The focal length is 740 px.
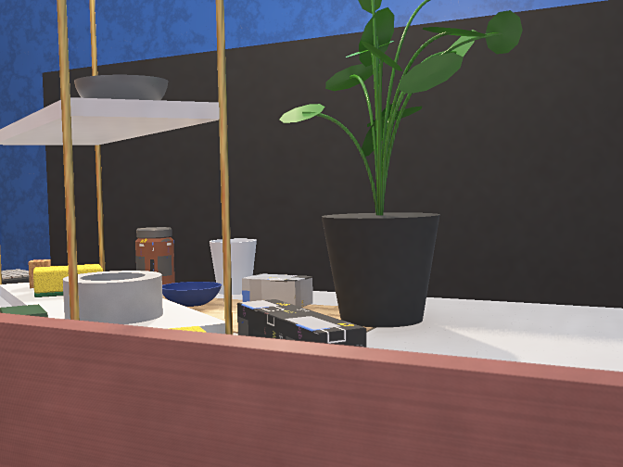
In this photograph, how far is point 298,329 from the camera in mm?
688

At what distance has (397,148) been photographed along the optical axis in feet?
4.483

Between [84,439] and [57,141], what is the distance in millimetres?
849

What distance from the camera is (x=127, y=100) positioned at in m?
0.754

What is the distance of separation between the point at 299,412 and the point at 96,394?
4.28 inches

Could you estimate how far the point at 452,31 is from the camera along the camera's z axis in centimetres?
83.7

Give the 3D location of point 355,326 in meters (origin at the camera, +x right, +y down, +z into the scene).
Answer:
(0.040, 0.085, 0.679)

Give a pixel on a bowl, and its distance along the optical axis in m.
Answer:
(121, 87), 0.835 m

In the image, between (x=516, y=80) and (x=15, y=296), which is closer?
(x=15, y=296)

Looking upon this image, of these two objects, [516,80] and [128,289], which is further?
[516,80]

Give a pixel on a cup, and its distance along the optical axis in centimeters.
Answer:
[238,261], 114.3 centimeters

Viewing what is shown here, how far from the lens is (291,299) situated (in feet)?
3.274

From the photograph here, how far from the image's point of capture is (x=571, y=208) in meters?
1.242

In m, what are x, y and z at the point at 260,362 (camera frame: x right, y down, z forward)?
(-0.021, 0.054, 0.307)

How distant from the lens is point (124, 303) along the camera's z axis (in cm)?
82.2

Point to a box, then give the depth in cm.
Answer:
[278,288], 100.6 cm

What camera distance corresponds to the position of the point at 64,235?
1.750m

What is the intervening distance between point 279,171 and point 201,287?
0.451 m

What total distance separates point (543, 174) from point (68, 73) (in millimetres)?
827

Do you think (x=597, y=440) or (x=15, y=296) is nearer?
(x=597, y=440)
